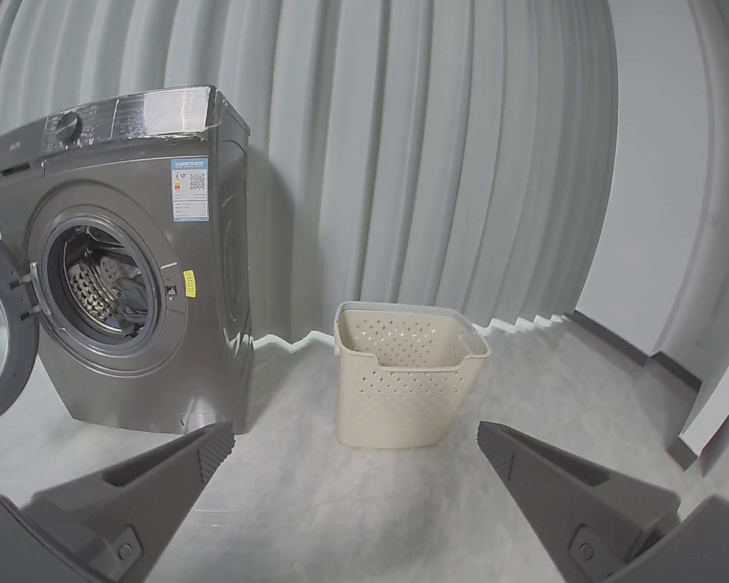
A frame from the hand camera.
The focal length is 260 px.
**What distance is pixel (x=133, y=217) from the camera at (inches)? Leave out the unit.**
14.7

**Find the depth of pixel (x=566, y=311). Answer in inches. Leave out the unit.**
66.8

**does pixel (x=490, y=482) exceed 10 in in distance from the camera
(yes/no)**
yes

